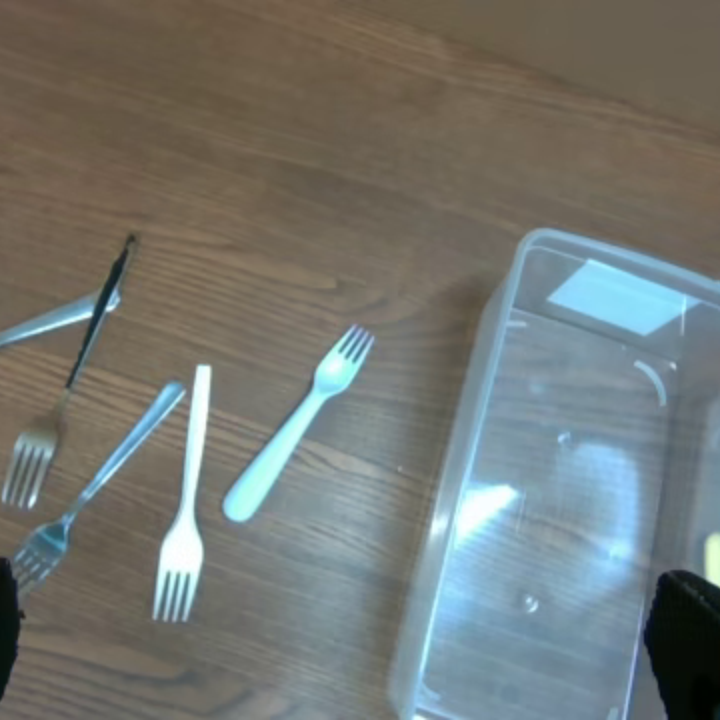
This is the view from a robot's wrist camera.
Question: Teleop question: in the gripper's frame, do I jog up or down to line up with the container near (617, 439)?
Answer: down

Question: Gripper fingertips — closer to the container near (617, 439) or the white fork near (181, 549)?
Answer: the white fork

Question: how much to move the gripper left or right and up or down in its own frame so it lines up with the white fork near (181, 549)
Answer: left 10.1 cm, down 22.2 cm

